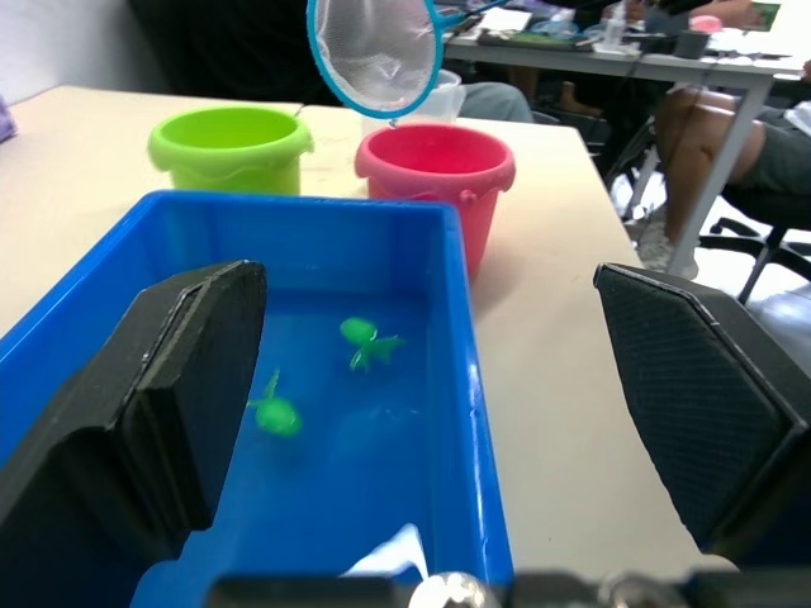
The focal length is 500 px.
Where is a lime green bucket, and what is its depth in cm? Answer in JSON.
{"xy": [241, 138], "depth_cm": 39.4}
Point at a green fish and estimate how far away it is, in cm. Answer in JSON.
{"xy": [359, 332], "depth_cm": 28.3}
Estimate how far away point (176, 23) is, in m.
0.898
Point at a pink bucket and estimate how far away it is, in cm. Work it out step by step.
Location: (432, 161)
Edges: (385, 129), (492, 214)
Span in pixels = √((492 − 385)² + (214 − 129)²) = 137 px
True span ≈ 9.8 cm
Distance = focal length × true span / span in pixels = 500 × 9.8 / 137 = 35.8 cm
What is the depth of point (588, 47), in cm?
108.4
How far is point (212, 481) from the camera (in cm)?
6.9
